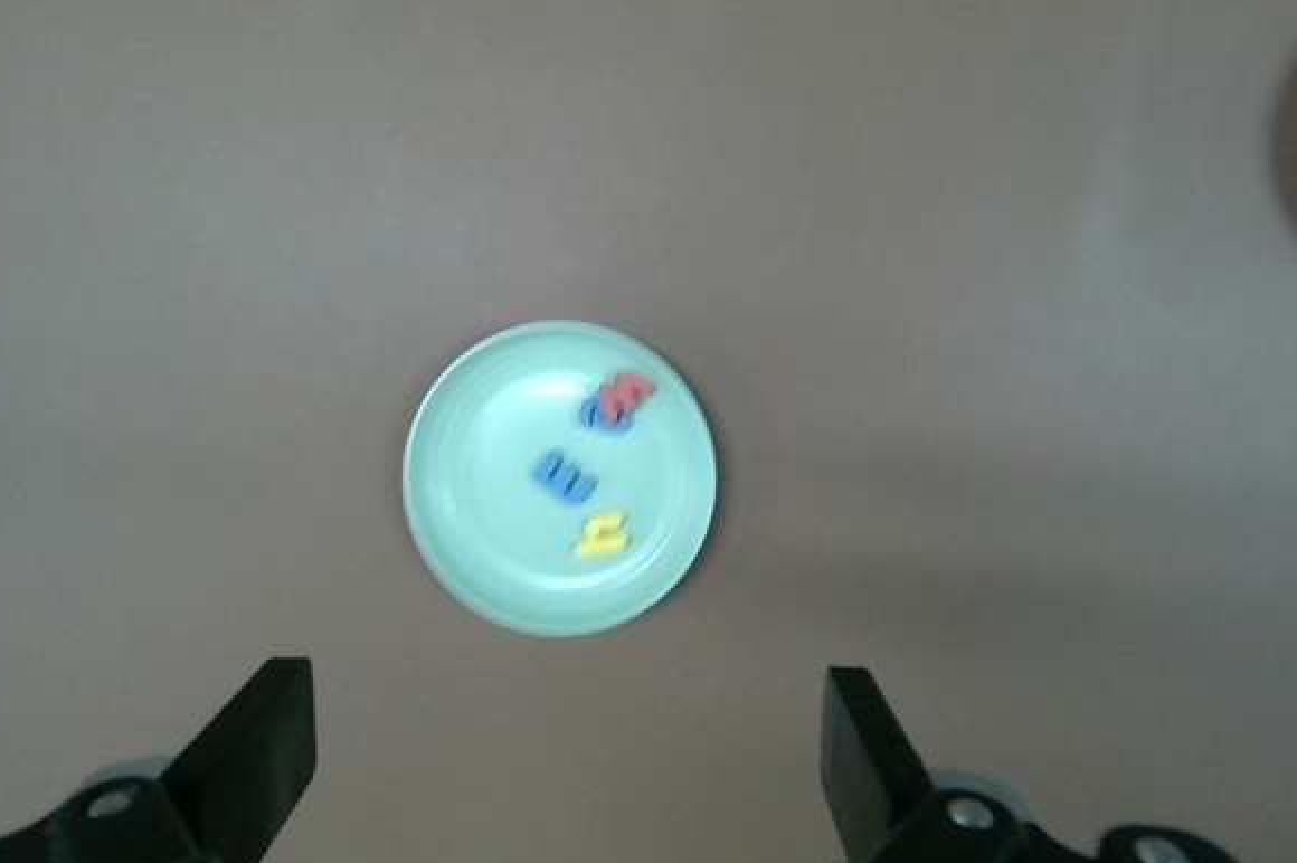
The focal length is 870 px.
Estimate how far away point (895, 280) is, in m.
0.561
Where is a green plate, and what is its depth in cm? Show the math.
Location: (464, 528)
Opposite edges: (561, 320), (561, 636)
Size in pixels = 636 - 320 = 316 px
Real size ≈ 20.3 cm
Distance from the camera = focal length * real size / size in pixels = 870 * 20.3 / 316 = 55.9 cm
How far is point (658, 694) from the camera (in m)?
0.582
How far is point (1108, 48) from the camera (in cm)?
54.7
